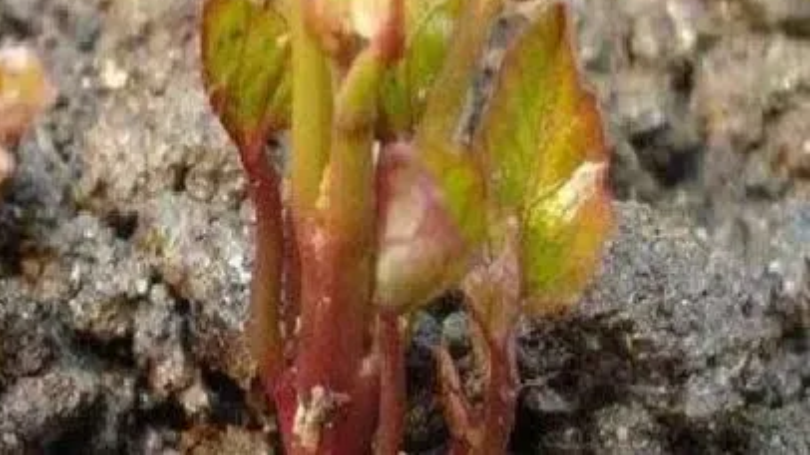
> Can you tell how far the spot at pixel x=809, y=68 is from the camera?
Roughly 0.371 metres
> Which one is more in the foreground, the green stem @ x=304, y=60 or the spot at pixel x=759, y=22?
The green stem @ x=304, y=60
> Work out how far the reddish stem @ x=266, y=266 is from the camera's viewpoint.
Roughly 0.302 metres
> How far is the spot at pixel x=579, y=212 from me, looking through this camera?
Roughly 0.296 metres
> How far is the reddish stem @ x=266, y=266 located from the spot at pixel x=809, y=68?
Roughly 0.095 metres
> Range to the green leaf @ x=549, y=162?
Roughly 0.298 metres
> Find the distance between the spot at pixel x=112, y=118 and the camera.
Roughly 0.348 metres
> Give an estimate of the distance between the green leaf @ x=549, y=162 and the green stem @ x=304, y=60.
Roughly 0.028 metres
